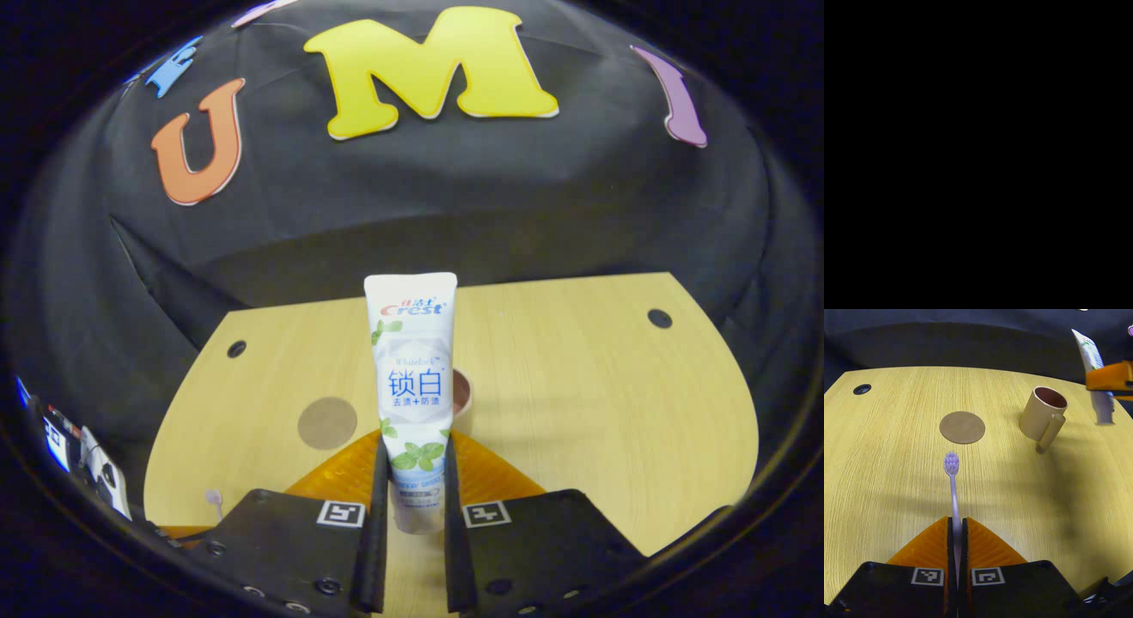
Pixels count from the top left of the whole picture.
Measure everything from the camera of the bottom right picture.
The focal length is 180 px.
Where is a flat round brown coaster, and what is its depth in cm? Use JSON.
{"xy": [961, 427], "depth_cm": 35.4}
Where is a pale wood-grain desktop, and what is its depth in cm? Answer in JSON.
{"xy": [870, 494], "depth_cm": 25.5}
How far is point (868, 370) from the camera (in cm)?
47.7
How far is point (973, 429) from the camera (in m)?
0.353
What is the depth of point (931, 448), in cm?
32.0
